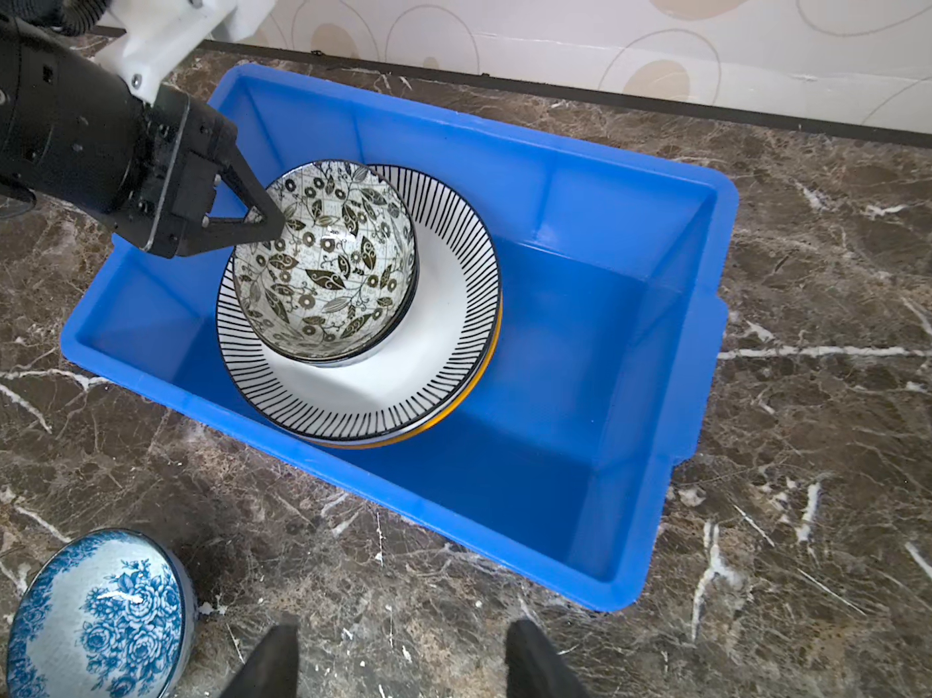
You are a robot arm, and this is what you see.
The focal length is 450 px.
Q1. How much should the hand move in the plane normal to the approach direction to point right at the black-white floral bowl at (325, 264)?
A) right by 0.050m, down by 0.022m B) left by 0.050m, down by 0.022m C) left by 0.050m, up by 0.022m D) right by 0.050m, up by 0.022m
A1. C

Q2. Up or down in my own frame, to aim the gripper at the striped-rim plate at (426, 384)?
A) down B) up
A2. A

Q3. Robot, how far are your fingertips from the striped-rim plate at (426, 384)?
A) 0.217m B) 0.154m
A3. A

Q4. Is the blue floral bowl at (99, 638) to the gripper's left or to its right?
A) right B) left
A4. B

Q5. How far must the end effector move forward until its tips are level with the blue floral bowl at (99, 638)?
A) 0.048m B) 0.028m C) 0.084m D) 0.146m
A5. D

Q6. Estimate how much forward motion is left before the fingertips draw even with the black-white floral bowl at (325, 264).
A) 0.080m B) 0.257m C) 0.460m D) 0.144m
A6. B

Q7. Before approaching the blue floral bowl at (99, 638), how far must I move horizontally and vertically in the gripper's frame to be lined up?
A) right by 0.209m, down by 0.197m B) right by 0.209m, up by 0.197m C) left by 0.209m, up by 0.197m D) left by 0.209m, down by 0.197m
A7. D

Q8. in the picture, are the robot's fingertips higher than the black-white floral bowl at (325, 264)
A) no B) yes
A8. A

